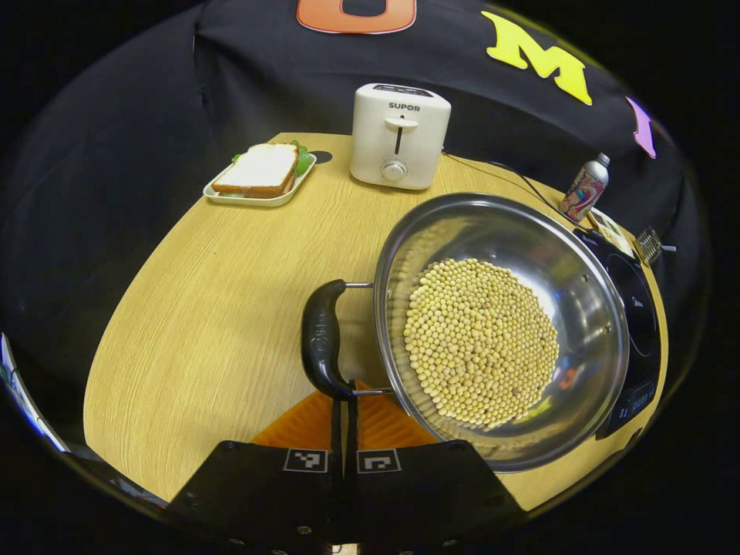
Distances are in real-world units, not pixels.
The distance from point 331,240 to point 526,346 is 0.23 m.
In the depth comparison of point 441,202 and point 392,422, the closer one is point 392,422.
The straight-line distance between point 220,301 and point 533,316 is 0.31 m.
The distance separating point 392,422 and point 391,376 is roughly 0.03 m.
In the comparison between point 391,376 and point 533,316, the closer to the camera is point 391,376.
